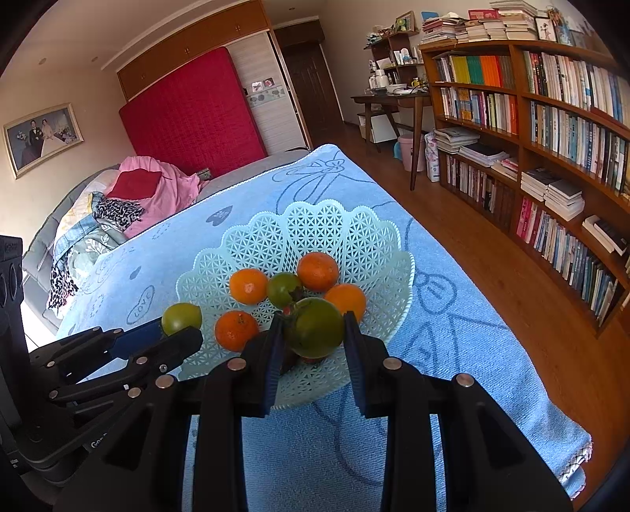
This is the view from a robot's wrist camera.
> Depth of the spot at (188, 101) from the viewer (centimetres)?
The distance from the camera to the spot at (188, 101) is 236.9 centimetres.
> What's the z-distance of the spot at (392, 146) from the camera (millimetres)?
The spot at (392, 146) appears at a camera distance of 2660 millimetres.
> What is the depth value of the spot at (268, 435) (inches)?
Measured from the camera, the spot at (268, 435) is 5.7 inches away.
